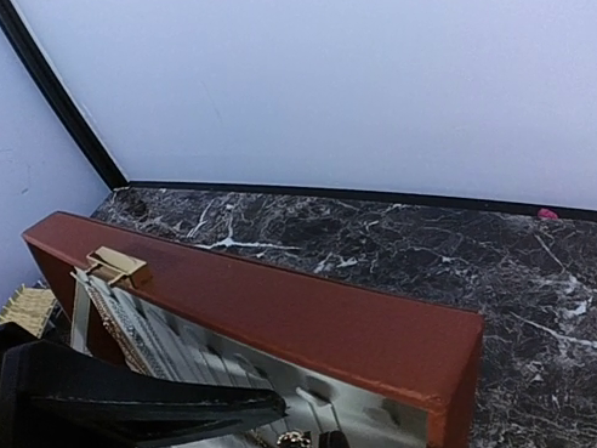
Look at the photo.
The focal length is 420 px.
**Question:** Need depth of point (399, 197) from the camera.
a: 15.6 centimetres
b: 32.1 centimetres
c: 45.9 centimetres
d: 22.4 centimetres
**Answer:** c

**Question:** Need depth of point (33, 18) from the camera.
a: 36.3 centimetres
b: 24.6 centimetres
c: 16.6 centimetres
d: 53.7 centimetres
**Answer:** d

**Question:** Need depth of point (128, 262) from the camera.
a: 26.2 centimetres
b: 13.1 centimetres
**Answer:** b

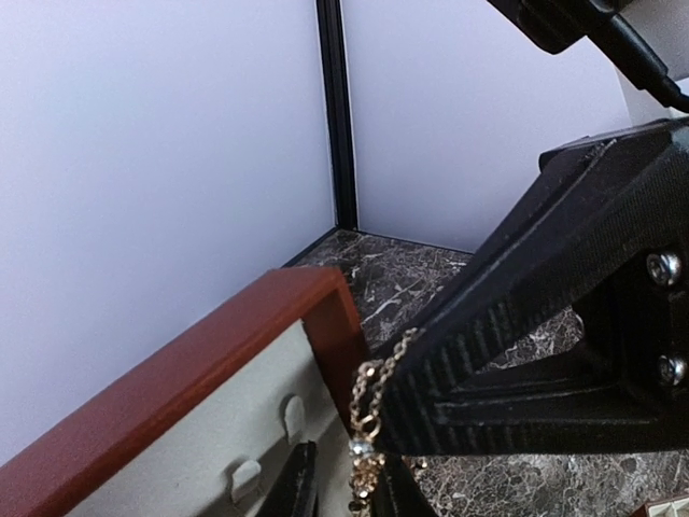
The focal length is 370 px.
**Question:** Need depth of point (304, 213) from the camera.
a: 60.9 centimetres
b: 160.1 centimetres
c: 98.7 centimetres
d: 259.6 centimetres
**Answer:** a

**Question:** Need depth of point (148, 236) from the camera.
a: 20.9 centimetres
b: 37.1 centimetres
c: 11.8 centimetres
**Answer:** b

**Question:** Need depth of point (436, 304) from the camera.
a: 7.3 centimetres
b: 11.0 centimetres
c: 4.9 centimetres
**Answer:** a

